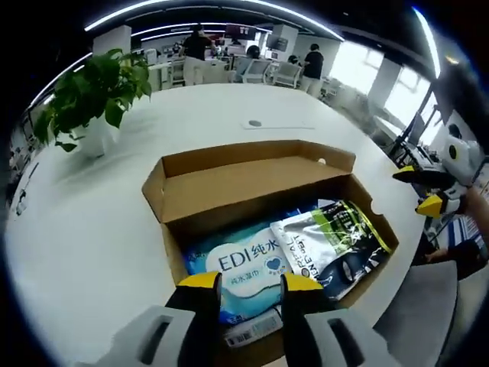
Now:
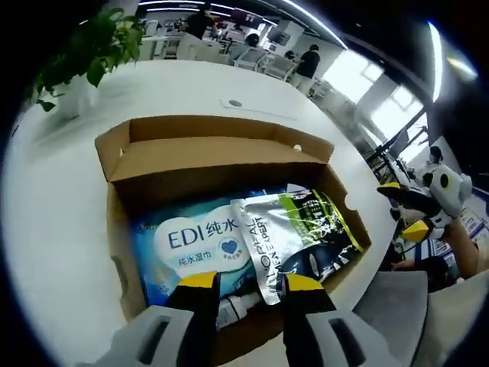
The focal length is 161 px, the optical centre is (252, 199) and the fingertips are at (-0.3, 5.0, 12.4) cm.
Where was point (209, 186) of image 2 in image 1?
[249, 213]
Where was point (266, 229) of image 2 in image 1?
[304, 245]
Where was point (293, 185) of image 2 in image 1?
[323, 200]
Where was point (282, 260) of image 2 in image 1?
[319, 270]
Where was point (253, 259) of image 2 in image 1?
[294, 272]
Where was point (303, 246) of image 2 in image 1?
[337, 255]
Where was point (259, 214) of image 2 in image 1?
[296, 232]
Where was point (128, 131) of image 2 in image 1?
[163, 170]
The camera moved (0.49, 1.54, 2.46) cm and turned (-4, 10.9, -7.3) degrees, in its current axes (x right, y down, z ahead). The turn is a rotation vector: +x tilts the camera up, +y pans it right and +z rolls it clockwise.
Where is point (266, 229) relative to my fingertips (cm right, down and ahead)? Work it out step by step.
In image 1: (304, 245)
Lens distortion: small
Corrected for the turn = (304, 245) rotated by (4, -10.9, 7.3) degrees = (266, 236)
Parallax in y = 236 − 229 = 7 px, too small to triangulate
Depth ≈ 16.8 cm
Right of the camera = (x − centre x) × depth ÷ focal length = (266 − 252) × 16.8 ÷ 161 = 1.5 cm
Down from the camera = (y − centre y) × depth ÷ focal length = (229 − 199) × 16.8 ÷ 161 = 3.1 cm
Offset = (right, down, depth) − fingertips = (1.5, 3.1, 16.8) − (-0.3, 5.0, 12.4) = (1.8, -1.9, 4.4) cm
If I closed now, would that point be between the fingertips? no
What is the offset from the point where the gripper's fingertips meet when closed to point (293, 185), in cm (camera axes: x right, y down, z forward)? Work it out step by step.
In image 1: (323, 200)
Lens distortion: small
Corrected for the turn = (323, 200) rotated by (4, -10.9, 7.3) degrees = (289, 196)
Parallax in y = 196 − 185 = 11 px
Pixels from centre = 196 − 199 = -3 px
Depth = (focal length × move down − pixels from centre × move ahead) ÷ parallax = (161 × 1.54 − (-3) × 2.46) ÷ 11 = (247.94 − (-7.38)) ÷ 11 = 255.32 ÷ 11 = 23.2 cm
Right of the camera = (x − centre x) × depth ÷ focal length = (293 − 252) × 23.2 ÷ 161 = 5.9 cm
Down from the camera = (y − centre y) × depth ÷ focal length = (185 − 199) × 23.2 ÷ 161 = -2.0 cm
Offset = (right, down, depth) − fingertips = (5.9, -2.0, 23.2) − (-0.3, 5.0, 12.4) = (6.2, -7.0, 10.8) cm
If I closed now, would that point be between the fingertips? no
